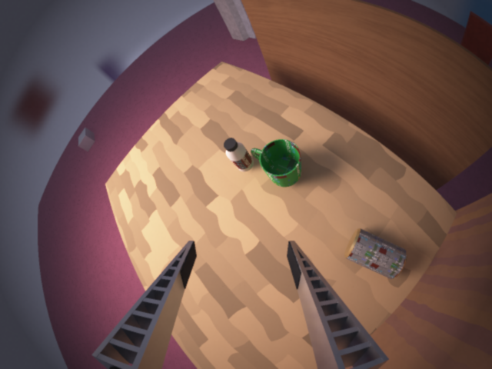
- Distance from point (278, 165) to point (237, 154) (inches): 4.4
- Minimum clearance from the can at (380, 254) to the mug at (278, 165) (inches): 6.8
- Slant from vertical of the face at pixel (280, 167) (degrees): 90
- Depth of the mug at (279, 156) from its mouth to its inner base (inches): 2.9
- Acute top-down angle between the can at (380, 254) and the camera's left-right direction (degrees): 31
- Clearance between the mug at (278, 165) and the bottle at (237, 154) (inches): 0.3
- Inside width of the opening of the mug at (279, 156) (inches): 3.3
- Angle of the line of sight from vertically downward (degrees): 28
